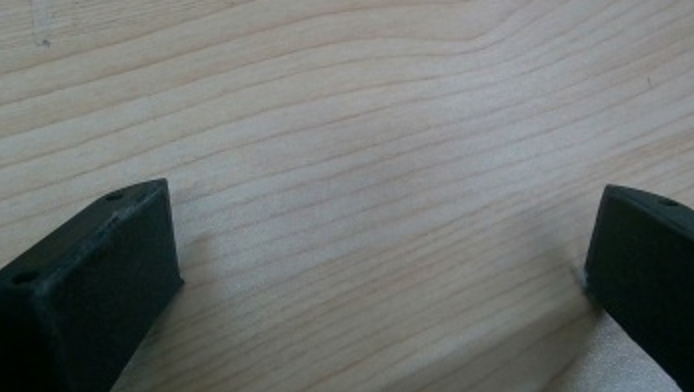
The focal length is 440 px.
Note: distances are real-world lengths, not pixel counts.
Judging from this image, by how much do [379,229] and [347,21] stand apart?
6.7 centimetres

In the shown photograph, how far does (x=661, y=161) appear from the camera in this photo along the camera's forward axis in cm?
11.4

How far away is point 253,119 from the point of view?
0.117 meters

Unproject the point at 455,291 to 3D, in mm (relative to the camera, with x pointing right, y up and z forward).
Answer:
(25, -22, 100)

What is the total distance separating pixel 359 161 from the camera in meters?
0.112

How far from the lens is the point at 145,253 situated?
0.248 feet

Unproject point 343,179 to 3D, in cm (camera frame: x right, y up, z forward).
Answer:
(-0.1, 0.4, 11.0)

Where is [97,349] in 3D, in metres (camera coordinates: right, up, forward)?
(-0.038, -0.023, 0.065)

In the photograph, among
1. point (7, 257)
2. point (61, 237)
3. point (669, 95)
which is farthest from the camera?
point (669, 95)

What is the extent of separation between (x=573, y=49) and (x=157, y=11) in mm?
127

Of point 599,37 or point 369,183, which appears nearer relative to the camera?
point 369,183

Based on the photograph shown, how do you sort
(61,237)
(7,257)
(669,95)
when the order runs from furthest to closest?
(669,95) → (7,257) → (61,237)

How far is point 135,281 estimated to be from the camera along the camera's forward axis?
0.073m

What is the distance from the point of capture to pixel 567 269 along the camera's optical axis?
10.2 centimetres

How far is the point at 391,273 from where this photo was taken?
101 millimetres

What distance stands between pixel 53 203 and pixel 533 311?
11.7 centimetres

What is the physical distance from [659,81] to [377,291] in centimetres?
10.3

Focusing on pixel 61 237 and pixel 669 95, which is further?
pixel 669 95

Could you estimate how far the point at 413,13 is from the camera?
5.25 inches

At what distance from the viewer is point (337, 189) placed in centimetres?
10.9

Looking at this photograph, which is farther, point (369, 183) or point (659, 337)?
point (369, 183)

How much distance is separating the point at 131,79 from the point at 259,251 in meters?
0.064

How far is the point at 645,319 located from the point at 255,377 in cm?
7.5
